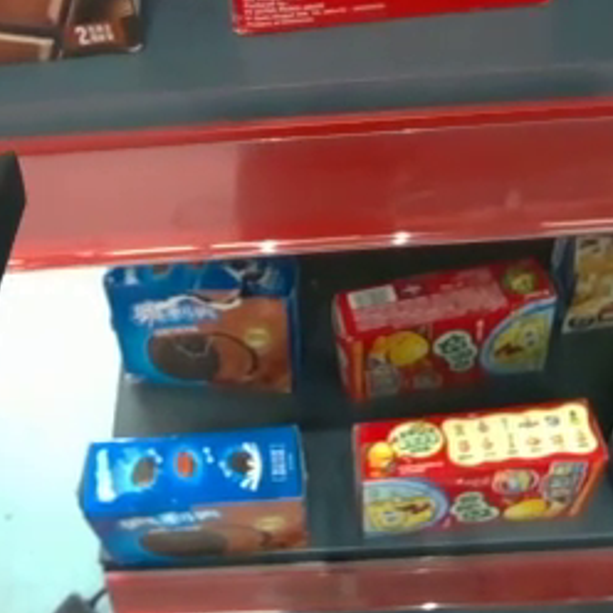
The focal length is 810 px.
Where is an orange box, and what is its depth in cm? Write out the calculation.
Pixel: (505, 463)
Opposite edges: (358, 481), (607, 455)
Size in the image = sqrt((607 - 358)**2 + (481 - 455)**2) = 250 px
Real size ~ 14.4 cm
Depth = focal length * real size / size in the image = 810 * 14.4 / 250 = 46.7 cm
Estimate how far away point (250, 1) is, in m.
0.233
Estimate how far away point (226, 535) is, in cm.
48.9
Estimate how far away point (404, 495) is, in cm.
48.0
